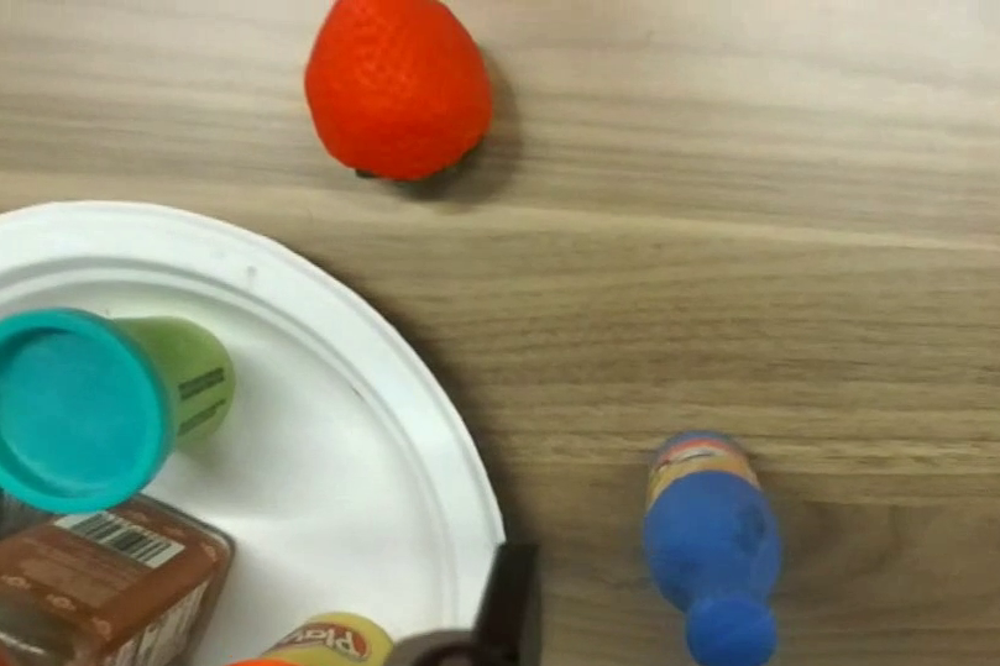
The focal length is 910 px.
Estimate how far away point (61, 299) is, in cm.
26.4
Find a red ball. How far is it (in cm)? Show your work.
Location: (398, 92)
Edge pixels: (305, 91), (492, 91)
Apparent size = 492 - 305 = 187 px
True size ≈ 4.5 cm
Depth = focal length * true size / apparent size = 910 * 4.5 / 187 = 21.9 cm
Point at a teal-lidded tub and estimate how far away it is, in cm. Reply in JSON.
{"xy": [67, 409], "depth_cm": 22.7}
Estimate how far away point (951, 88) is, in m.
0.246
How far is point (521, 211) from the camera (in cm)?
25.9
